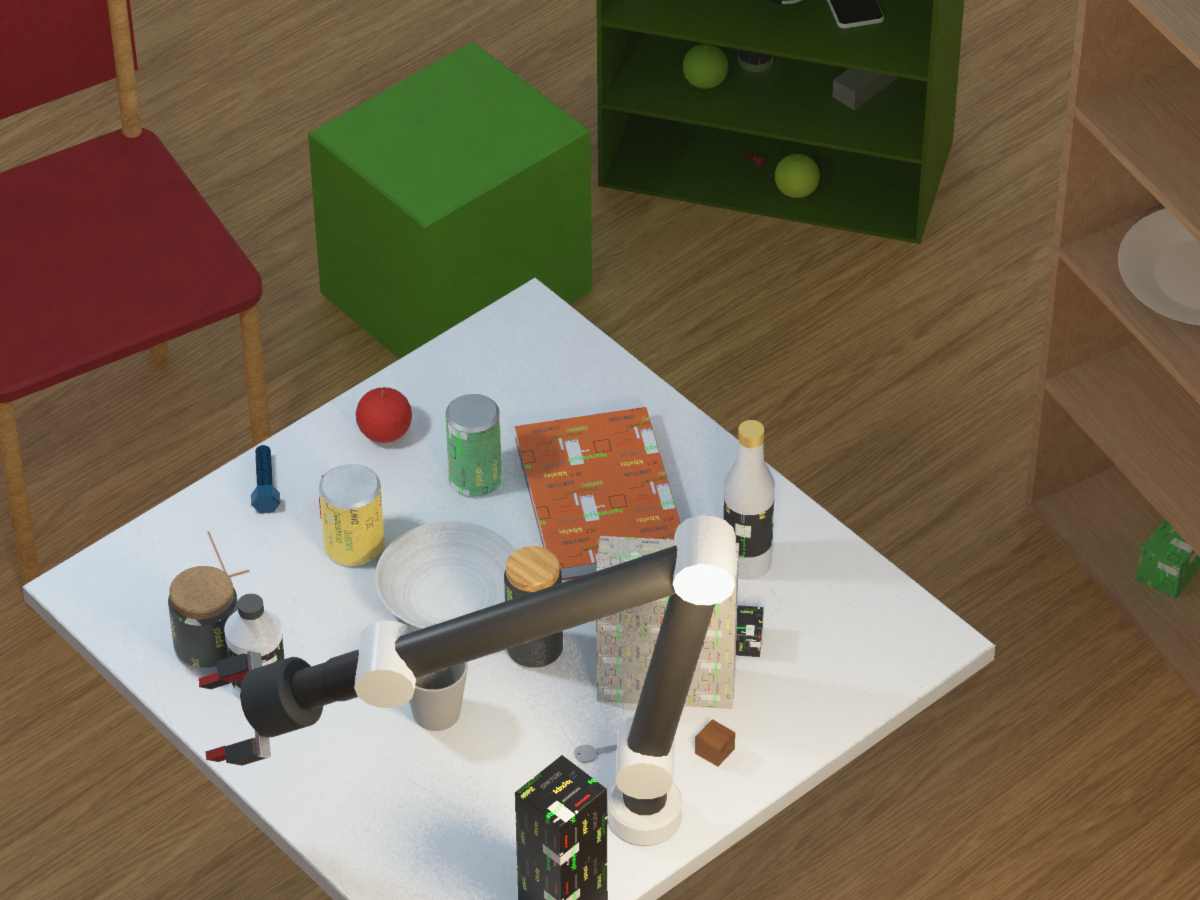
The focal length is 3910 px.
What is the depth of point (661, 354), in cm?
606.9
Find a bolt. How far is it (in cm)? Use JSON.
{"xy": [265, 488], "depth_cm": 478.8}
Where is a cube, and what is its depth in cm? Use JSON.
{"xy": [715, 743], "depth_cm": 450.3}
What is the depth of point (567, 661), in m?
4.634
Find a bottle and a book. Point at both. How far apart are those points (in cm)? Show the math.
Bottle: pixel (751, 502), depth ≈ 462.3 cm
Book: pixel (595, 484), depth ≈ 480.3 cm
Gap in the image plane ≈ 18.6 cm
Depth gap = 480.3 - 462.3 = 18.0 cm
Total distance = √(gap in the image plane² + depth gap²) = √(18.6² + 18.0²) = 25.9 cm
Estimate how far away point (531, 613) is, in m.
4.172
